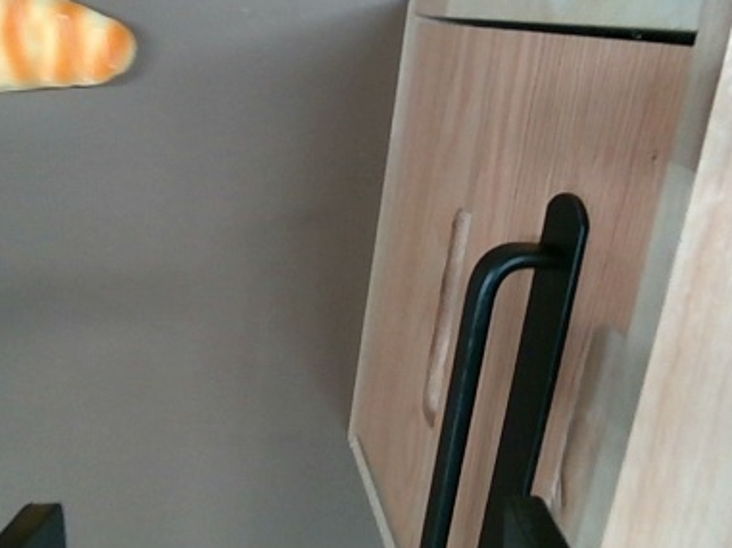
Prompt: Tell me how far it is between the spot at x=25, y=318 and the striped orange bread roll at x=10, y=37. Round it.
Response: 0.19 m

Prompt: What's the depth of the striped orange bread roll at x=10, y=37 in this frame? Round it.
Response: 0.41 m

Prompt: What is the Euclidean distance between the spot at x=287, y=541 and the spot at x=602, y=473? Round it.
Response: 0.43 m

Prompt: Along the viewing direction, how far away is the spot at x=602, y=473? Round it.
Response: 0.24 m

